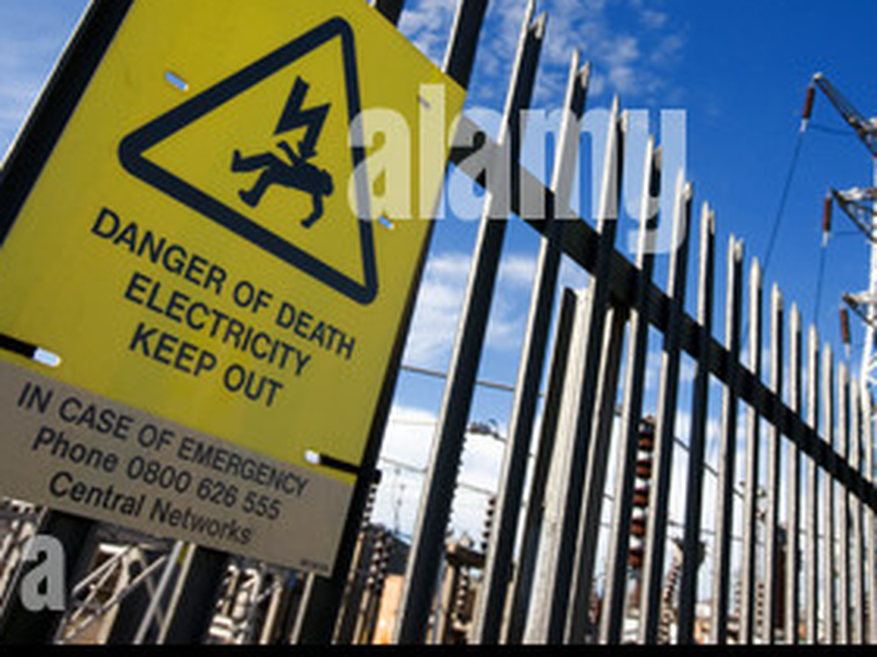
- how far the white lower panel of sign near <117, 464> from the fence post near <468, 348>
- 50 centimetres
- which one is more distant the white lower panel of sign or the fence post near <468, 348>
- the fence post
